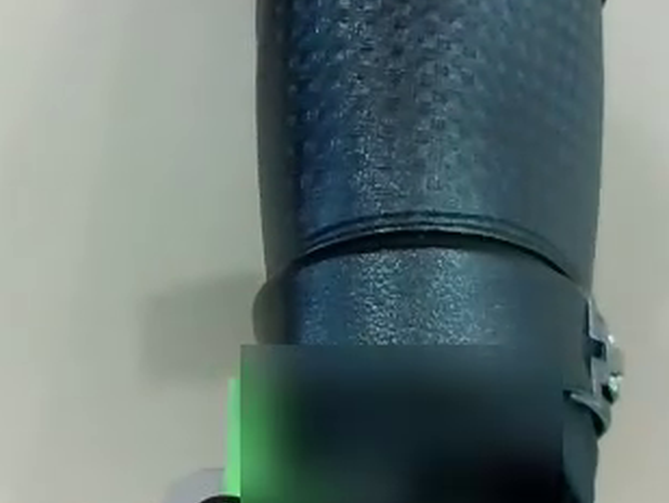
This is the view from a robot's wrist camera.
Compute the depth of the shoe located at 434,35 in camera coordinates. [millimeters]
About 142 millimeters.
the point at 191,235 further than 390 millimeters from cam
no
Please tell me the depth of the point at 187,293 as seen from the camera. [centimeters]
Looks like 22.7 centimeters.
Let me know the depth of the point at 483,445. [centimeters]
10.8 centimeters.
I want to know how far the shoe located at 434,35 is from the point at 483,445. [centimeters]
Straight line: 7.5 centimeters.
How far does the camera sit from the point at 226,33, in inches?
Close to 8.3 inches.
